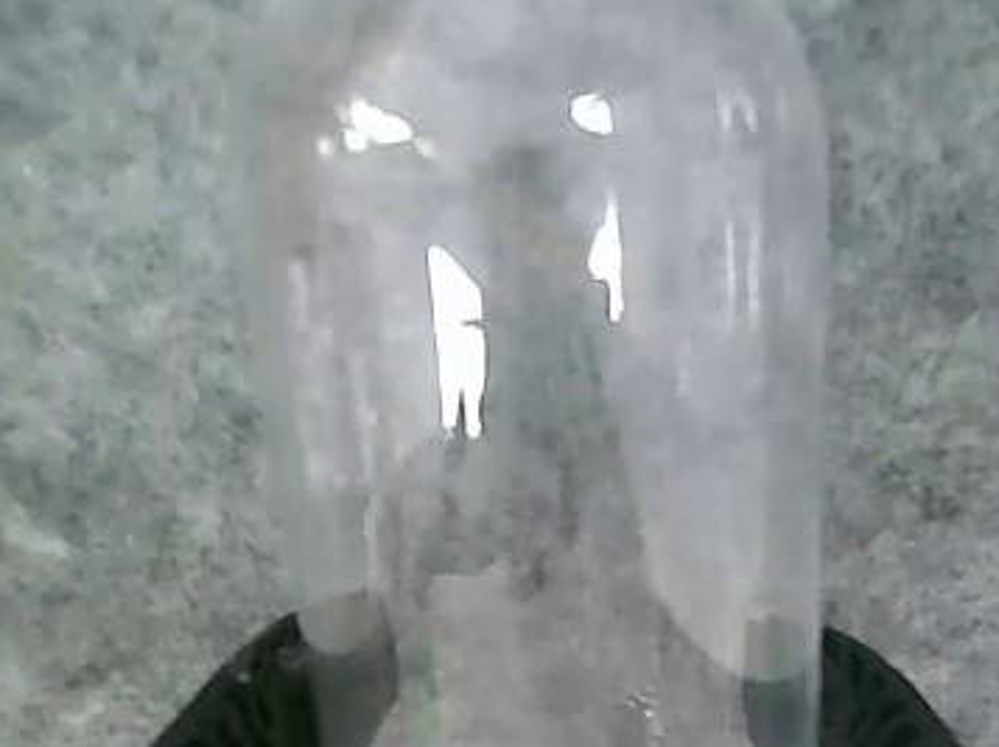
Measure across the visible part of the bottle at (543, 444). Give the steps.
Actual size: about 5.1 cm
Edge pixels: (272, 444), (818, 444)
Size in pixels = 818 - 272 = 546 px
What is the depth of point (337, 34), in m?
0.101
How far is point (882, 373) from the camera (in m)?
0.120
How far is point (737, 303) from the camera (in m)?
0.110
